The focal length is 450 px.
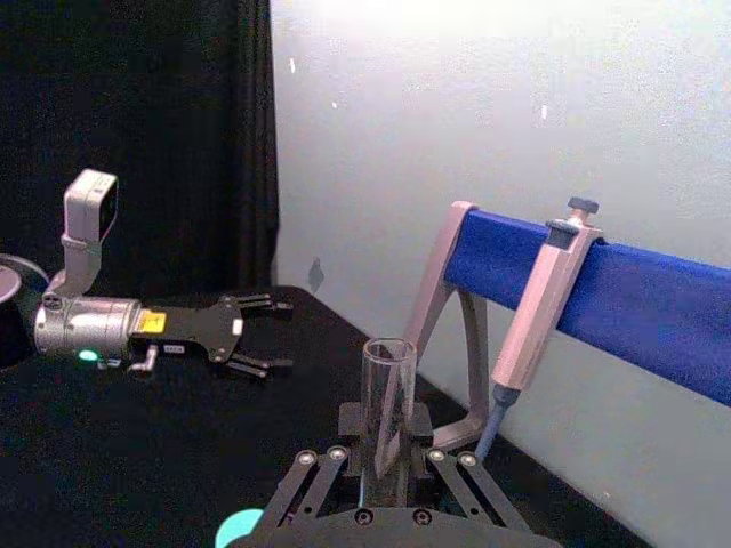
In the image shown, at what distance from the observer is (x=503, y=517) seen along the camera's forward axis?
0.114 metres

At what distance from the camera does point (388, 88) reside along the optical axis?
654 mm

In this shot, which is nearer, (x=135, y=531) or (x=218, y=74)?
(x=135, y=531)

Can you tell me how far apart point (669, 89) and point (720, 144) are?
5.9cm

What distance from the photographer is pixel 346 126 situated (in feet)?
2.498

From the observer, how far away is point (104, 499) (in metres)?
0.391

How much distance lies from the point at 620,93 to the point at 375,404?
382mm

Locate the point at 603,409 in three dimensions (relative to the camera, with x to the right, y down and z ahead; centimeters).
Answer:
(22.7, 12.8, 42.1)

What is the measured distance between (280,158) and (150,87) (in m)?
0.289

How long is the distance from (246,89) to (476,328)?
2.556 ft

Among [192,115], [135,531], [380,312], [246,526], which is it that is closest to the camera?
[246,526]

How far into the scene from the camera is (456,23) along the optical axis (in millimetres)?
530

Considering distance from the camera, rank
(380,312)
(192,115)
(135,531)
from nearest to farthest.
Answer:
(135,531)
(380,312)
(192,115)

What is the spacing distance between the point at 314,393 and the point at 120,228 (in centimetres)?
60.1

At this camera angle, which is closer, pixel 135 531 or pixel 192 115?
pixel 135 531

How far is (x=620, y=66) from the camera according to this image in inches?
15.00

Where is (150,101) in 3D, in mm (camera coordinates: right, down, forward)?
(-423, -345, 888)

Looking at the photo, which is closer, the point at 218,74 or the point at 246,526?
the point at 246,526

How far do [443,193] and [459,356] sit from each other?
0.213 metres

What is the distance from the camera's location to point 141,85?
34.35 inches

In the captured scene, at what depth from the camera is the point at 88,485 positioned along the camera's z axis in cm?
40.4

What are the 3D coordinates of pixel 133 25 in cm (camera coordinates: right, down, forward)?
(-43.3, -46.9, 84.0)

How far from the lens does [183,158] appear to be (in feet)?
3.119
